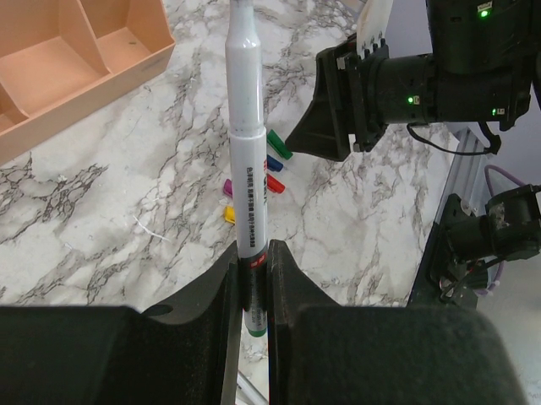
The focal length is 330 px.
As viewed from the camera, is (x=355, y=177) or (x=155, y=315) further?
(x=355, y=177)

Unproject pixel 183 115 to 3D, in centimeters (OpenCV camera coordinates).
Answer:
(-9.8, -10.1, 36.2)

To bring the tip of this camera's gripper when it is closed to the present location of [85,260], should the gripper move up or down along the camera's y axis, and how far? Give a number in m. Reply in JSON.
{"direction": "down", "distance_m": 0.025}

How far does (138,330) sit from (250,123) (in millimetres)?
57

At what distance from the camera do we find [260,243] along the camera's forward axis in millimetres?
105

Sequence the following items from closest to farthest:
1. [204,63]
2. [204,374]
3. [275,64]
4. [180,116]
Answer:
[204,374] < [180,116] < [204,63] < [275,64]

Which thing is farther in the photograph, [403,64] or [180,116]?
[180,116]

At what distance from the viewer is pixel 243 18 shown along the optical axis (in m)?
0.070

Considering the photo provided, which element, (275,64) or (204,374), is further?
(275,64)

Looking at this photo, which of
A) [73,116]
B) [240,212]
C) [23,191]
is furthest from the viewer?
[73,116]

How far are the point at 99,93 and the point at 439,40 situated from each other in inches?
10.76

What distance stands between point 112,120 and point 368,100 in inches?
9.46

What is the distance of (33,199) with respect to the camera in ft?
0.865

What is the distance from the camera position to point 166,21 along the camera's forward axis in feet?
1.064

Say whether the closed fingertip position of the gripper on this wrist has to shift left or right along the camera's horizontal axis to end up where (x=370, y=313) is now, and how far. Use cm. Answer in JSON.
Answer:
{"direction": "right", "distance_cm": 1.7}

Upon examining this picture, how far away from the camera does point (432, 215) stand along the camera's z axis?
54.6cm

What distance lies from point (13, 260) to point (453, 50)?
1.124 feet

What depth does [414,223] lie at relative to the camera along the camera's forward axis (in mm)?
514

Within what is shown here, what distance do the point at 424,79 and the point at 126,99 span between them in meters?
0.277

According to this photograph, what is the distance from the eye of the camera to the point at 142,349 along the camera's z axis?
1.56 inches

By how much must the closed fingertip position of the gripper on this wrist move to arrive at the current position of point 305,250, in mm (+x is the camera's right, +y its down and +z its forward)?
(44, 32, 238)

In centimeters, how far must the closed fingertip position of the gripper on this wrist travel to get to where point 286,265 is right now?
4.1

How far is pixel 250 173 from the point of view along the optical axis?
3.49 inches

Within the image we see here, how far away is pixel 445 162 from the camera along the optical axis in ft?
2.052

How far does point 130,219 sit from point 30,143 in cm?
9.9

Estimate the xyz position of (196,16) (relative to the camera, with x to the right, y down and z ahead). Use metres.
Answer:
(-0.099, -0.244, 0.420)

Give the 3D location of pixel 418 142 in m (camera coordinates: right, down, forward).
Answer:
(0.263, -0.118, 0.598)
